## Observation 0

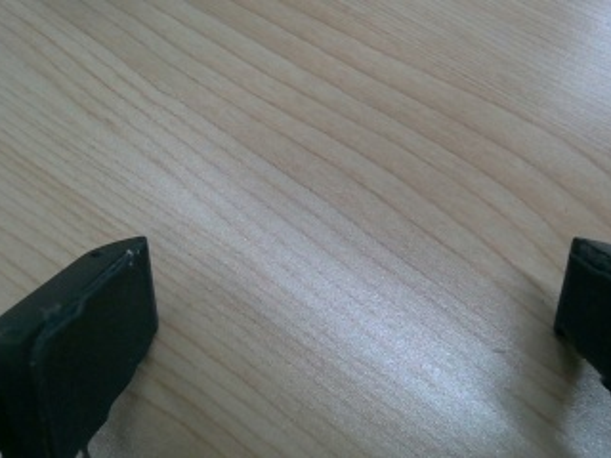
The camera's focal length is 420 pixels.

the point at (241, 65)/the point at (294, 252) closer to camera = point at (294, 252)
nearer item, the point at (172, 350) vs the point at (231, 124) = point at (172, 350)
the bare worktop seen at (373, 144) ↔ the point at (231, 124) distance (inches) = 1.7
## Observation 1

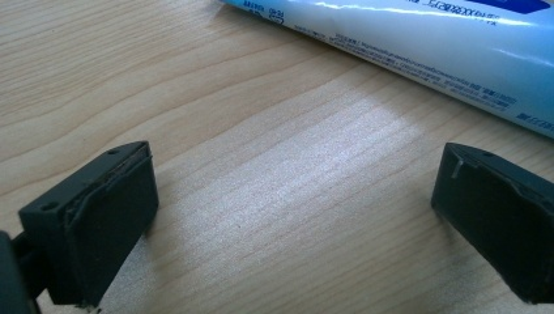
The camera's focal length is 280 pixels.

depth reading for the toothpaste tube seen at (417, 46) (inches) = 3.9
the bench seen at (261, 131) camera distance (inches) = 4.3
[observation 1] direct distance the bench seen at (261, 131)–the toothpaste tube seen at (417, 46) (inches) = 2.5
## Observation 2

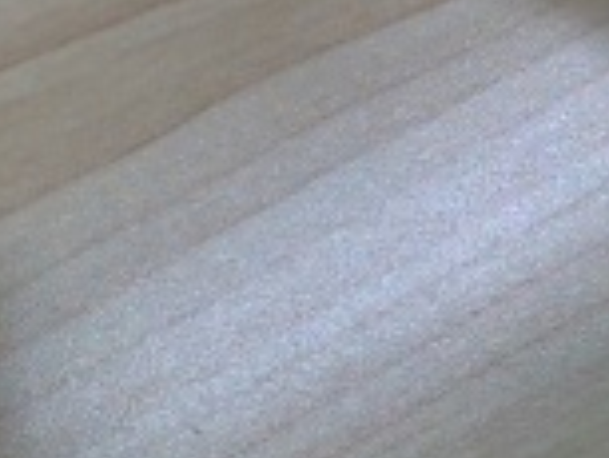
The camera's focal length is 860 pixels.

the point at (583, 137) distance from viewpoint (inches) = 4.3
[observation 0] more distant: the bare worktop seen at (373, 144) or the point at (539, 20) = point at (539, 20)
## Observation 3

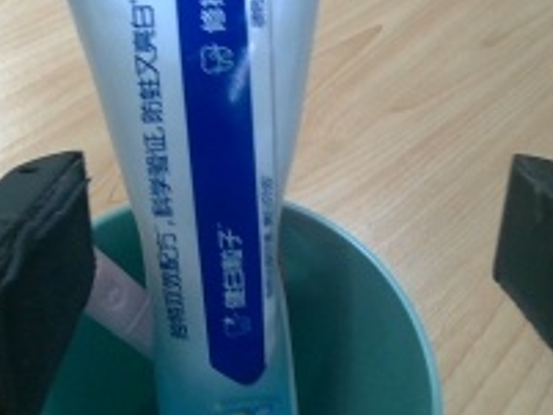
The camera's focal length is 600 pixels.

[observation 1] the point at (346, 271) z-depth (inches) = 3.6
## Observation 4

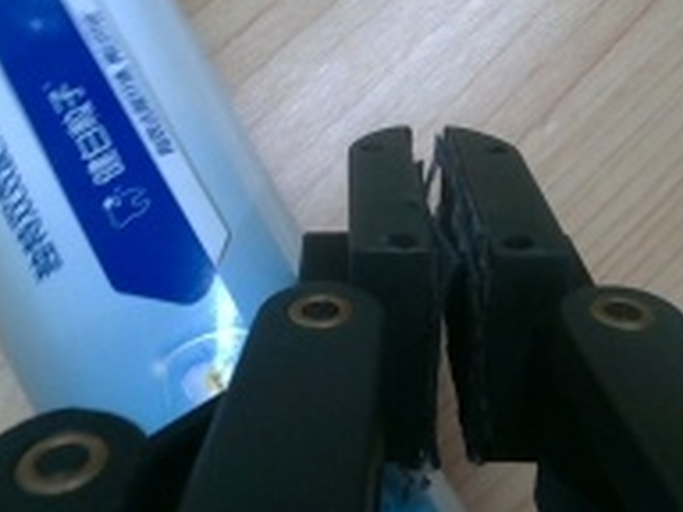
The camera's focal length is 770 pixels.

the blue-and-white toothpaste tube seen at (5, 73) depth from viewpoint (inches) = 4.2
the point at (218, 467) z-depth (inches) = 2.3
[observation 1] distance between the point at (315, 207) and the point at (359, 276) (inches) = 1.0
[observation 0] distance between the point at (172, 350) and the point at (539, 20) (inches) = 6.2
